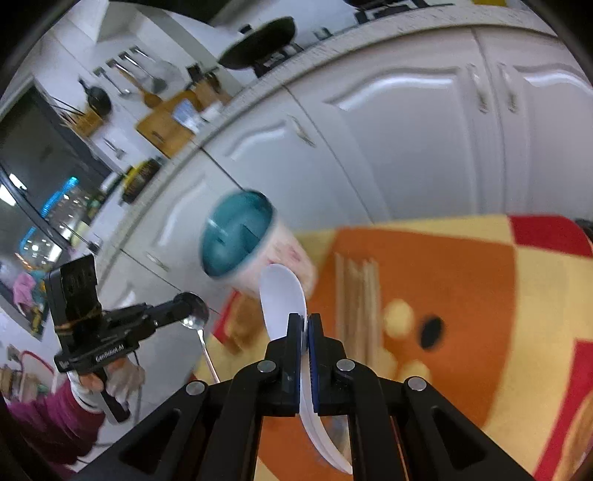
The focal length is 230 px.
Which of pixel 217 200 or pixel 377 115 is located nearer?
pixel 377 115

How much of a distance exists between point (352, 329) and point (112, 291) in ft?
2.325

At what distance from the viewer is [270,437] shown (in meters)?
0.214

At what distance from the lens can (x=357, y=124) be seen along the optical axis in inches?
17.82

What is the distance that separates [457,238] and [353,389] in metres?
0.242

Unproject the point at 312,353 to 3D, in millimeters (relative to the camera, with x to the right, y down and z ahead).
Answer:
(6, 38, 91)

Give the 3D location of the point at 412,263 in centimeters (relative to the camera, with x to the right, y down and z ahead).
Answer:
(13.4, 0.2, 24.6)

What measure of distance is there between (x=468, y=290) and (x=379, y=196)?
503mm

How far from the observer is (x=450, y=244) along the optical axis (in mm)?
225

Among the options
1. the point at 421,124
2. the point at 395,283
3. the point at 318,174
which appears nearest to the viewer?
the point at 395,283

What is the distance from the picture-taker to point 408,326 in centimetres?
20.9

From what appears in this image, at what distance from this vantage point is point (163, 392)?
25.45 inches

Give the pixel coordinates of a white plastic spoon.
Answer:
[282,296]

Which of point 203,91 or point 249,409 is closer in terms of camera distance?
point 249,409

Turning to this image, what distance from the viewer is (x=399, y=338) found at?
20.9cm

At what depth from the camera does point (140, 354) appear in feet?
1.966

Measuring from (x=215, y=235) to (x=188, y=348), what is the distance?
635 mm

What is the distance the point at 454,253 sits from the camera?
21.7cm
